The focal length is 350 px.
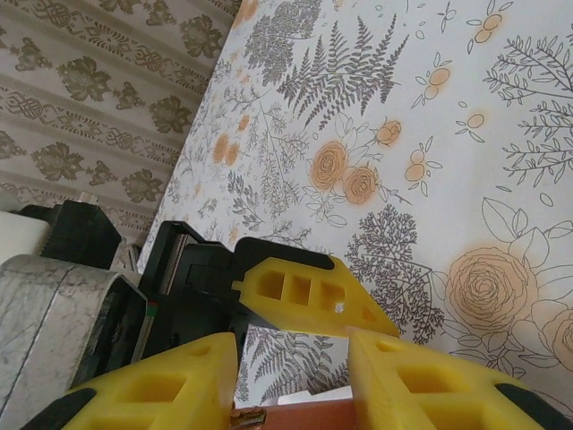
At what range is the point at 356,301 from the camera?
0.132 meters

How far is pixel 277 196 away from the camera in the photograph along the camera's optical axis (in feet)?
1.057

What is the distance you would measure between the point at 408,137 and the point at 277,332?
0.175 meters

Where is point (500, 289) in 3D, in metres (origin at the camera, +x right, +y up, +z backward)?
(0.097, -0.035, -0.160)

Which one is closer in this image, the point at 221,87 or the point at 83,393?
the point at 83,393

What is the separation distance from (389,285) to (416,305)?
0.81 inches

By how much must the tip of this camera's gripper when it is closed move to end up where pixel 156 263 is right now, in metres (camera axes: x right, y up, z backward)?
(-0.055, 0.016, -0.047)

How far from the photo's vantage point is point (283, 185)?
31.8 centimetres

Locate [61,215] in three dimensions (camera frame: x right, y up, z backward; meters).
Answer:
(-0.055, 0.000, -0.084)

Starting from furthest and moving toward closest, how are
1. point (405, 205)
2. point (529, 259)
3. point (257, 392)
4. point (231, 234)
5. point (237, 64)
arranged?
1. point (237, 64)
2. point (231, 234)
3. point (257, 392)
4. point (405, 205)
5. point (529, 259)

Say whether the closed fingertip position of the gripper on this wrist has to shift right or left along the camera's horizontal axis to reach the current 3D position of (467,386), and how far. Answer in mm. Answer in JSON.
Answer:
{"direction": "right", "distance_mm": 31}

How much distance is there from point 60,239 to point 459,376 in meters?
0.092

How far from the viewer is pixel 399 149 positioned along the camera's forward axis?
0.224m

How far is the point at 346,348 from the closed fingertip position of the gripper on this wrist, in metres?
0.141

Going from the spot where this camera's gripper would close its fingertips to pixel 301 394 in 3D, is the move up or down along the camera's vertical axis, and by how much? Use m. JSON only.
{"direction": "down", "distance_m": 0.088}

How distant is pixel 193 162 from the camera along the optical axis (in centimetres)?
51.6

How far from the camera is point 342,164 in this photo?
0.264 metres

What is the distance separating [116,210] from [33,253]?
0.618 meters

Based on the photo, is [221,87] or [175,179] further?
[175,179]

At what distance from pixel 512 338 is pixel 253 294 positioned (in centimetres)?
11.6

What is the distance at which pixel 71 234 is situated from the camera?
0.273 ft

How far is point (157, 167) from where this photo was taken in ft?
2.117

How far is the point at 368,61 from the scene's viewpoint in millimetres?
267

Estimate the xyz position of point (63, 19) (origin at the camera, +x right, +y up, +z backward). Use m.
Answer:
(-0.323, 0.279, -0.494)

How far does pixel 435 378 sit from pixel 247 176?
12.64 inches

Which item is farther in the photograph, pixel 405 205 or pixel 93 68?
pixel 93 68

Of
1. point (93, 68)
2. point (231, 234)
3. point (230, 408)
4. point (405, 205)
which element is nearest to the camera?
point (230, 408)
